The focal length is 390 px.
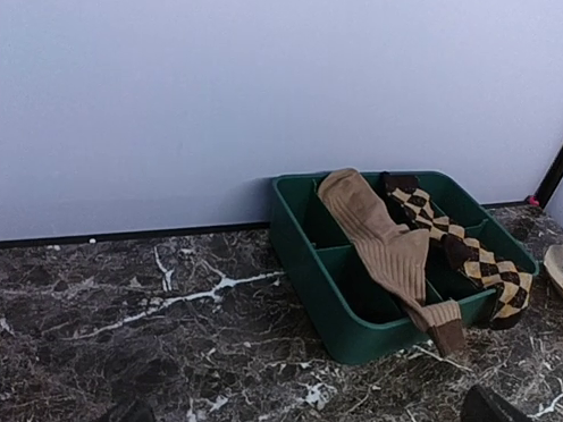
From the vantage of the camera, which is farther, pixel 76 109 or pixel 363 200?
pixel 363 200

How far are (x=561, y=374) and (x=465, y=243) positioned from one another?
0.233 metres

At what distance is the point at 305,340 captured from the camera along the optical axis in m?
0.390

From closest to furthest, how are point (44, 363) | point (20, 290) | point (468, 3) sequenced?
point (44, 363) < point (20, 290) < point (468, 3)

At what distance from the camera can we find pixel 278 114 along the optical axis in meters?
0.453

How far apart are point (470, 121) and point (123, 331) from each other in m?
0.583

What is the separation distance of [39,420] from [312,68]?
0.457 metres

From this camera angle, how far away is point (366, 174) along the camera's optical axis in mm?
531

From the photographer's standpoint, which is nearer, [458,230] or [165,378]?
[165,378]

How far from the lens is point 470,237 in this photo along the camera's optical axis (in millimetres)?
473

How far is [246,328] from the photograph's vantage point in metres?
0.390

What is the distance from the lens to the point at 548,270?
1.750 feet

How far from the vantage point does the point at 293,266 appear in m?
0.433

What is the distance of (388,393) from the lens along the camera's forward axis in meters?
0.352

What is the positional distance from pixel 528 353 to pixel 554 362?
0.046 m

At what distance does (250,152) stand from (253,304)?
0.597 feet

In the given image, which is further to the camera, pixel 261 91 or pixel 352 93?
pixel 352 93

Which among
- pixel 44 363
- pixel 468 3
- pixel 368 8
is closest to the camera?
pixel 44 363

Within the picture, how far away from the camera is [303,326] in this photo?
1.333 feet

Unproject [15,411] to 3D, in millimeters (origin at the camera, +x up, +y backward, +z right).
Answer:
(-174, -255, -235)

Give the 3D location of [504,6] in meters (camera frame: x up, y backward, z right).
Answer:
(0.306, -0.457, 0.327)

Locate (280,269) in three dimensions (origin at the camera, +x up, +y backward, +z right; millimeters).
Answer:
(-71, -470, -1)

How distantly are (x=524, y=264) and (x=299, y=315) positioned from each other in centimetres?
30.9
